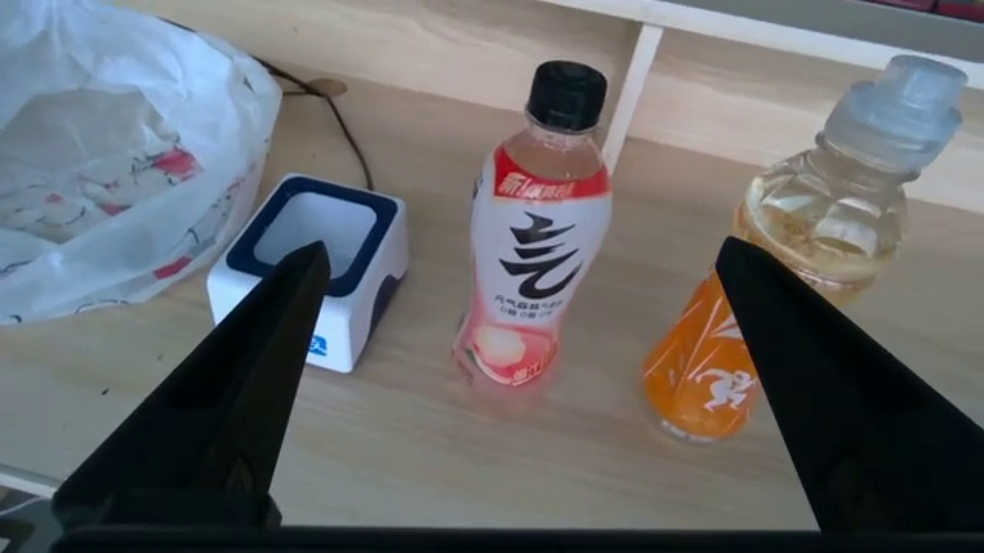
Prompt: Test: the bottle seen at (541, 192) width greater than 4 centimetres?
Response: yes

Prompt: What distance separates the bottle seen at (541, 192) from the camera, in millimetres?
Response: around 203 millimetres

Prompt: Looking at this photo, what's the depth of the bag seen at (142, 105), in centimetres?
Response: around 48.4 centimetres

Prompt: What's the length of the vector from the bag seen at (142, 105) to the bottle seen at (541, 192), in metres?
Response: around 0.473 metres

